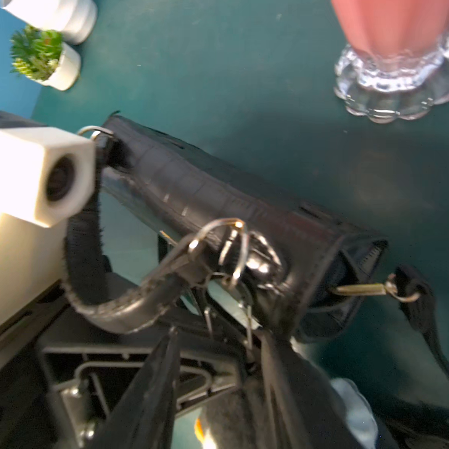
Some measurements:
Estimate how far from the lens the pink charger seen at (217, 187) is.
not found
Give a pixel on a black glossy bag, and its distance along the optical axis in millimetres.
(225, 198), 131 mm
